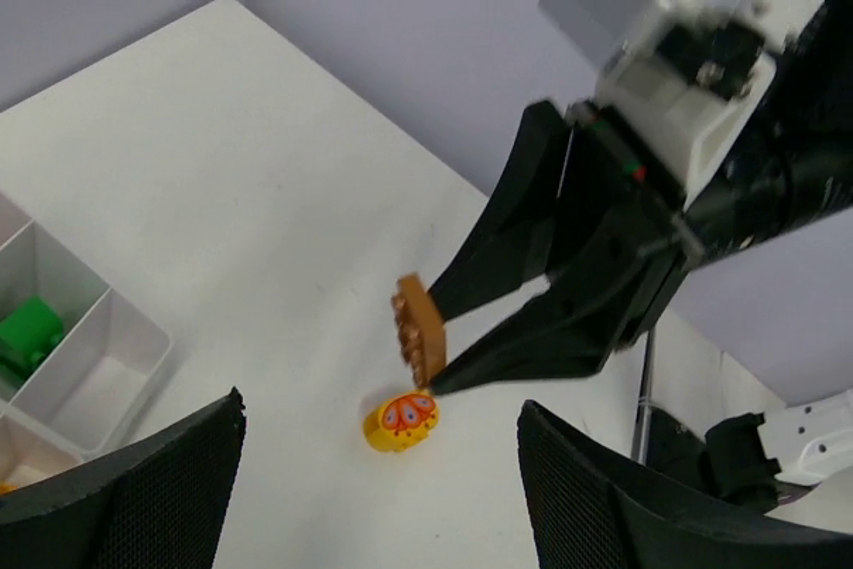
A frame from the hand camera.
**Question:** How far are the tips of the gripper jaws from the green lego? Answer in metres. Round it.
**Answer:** 0.28

